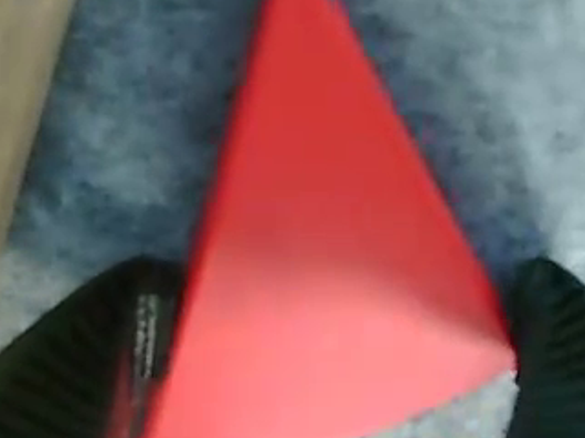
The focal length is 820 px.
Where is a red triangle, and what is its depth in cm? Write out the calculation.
Pixel: (342, 314)
Edge pixels: (201, 230), (500, 310)
Size in pixels = √((500 − 201)² + (310 − 230)²) = 310 px
Physical size ≈ 4.1 cm
Depth = focal length × physical size ÷ size in pixels = 820 × 4.1 ÷ 310 = 10.8 cm
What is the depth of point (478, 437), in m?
0.130
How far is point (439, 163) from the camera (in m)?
0.110
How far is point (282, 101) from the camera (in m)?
0.094
